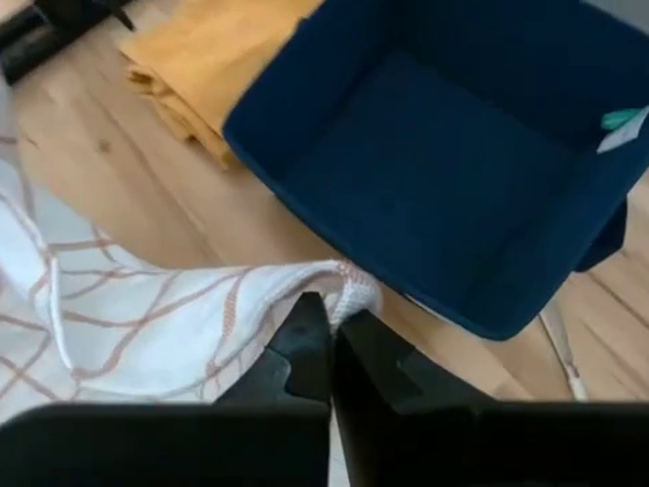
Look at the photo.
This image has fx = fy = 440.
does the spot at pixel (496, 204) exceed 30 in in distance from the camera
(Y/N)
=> N
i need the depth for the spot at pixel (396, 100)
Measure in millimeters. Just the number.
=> 502
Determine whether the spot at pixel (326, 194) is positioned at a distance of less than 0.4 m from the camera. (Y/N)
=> N
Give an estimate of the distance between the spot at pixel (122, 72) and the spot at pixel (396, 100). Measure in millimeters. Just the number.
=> 335
